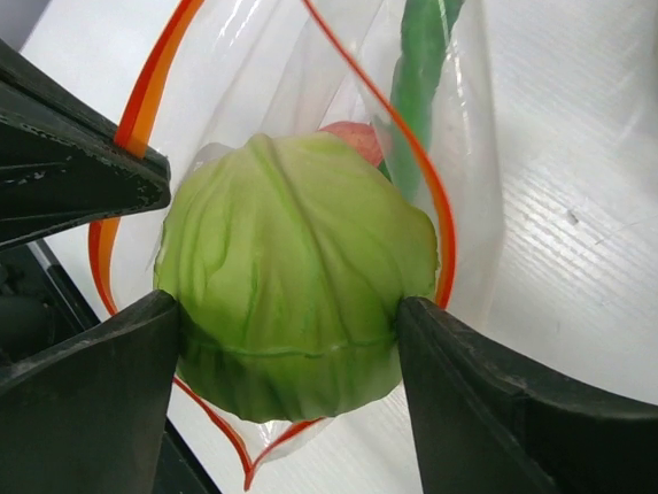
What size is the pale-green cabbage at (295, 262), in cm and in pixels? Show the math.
True size ≈ 8.4 cm
Edge pixels: (259, 135), (338, 414)
Size in the image = √((338 − 259)² + (414 − 135)²) = 290 px
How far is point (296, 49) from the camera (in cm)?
37.0
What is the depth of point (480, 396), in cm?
8.2
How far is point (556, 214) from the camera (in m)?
0.285
